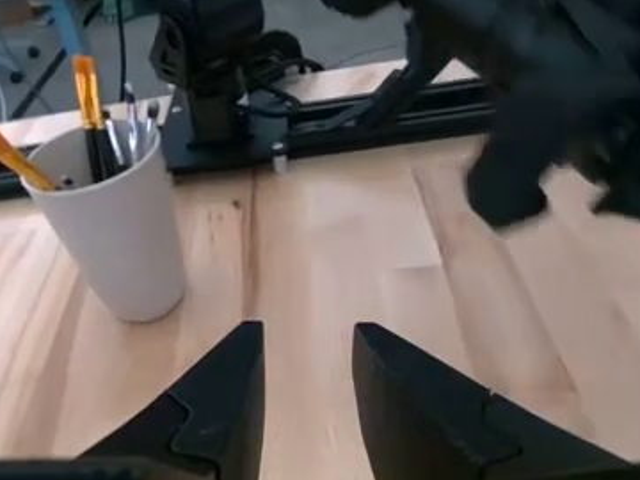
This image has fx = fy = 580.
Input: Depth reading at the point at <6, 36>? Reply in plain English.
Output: About 347.4 cm.
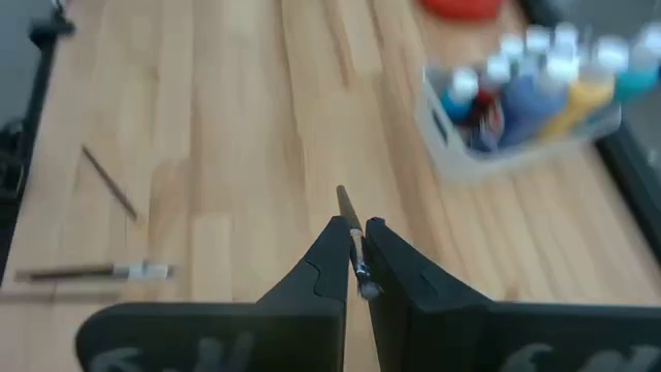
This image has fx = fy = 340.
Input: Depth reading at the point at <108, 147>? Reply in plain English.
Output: About 42.3 cm.
